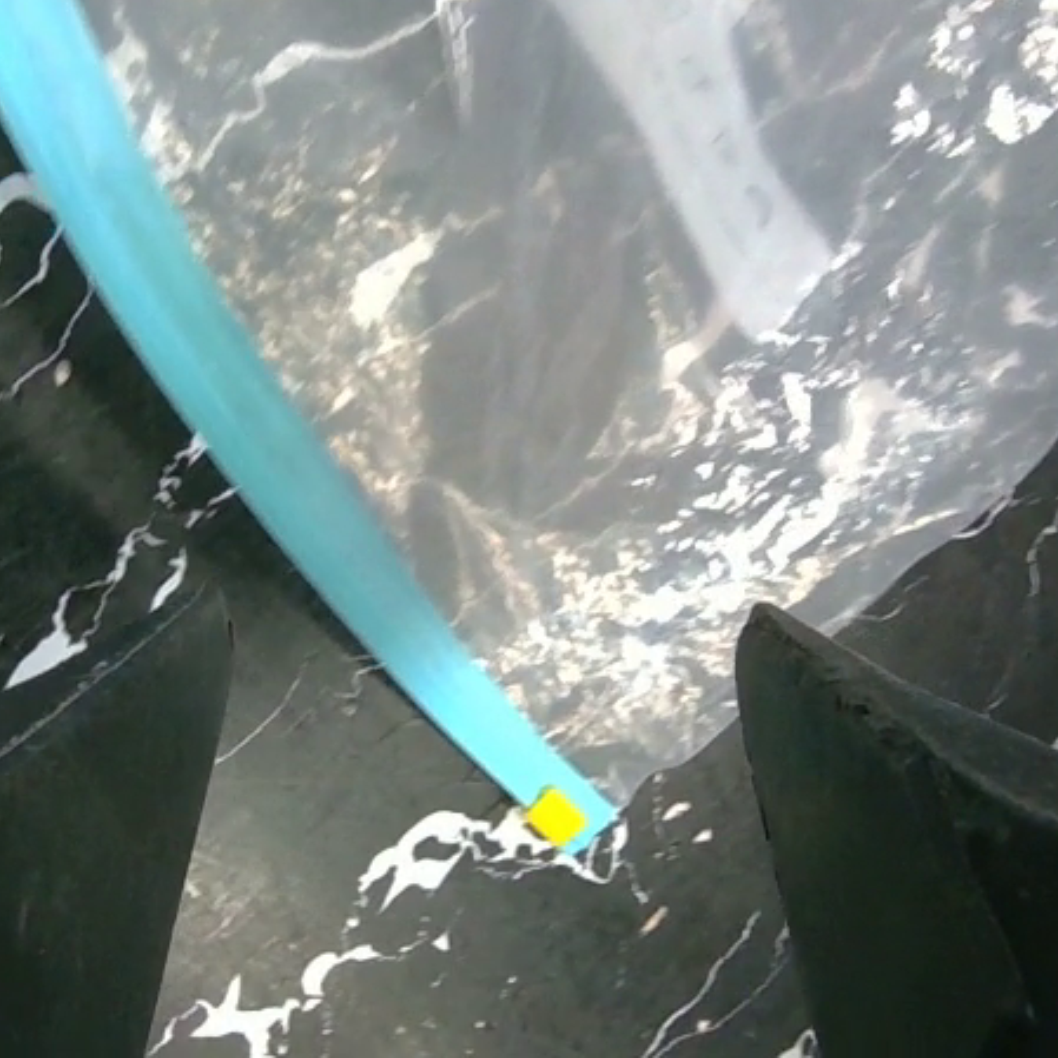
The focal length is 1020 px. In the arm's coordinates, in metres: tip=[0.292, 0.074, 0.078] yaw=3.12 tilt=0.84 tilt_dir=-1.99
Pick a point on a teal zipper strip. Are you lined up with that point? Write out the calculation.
Teal zipper strip: at (401, 632)
Where the gripper would land if lowered vertically: (393, 581)
Gap right in the image ~ 0.002 m
Gap up in the image ~ -0.011 m
Image right, in the arm's axes = (cos(yaw), sin(yaw)) = (cos(3.12), sin(3.12)) = (-1.000, 0.022)
Image up, in the arm's axes = (-sin(yaw), cos(yaw)) = (-0.022, -1.000)
Move = gap right * image right + gap up * image up = 0.002 * (-1.000, 0.022) + (-0.011) * (-0.022, -1.000) = (-0.002, 0.011) m
Goal = tip + move = (0.292, 0.074) + (-0.002, 0.011) = (0.290, 0.085) m
Length of the move = sqrt((-0.002)**2 + 0.011**2) = 0.011 m
Lined up (within 0.02 m)? 0.011 < 0.02, so yes
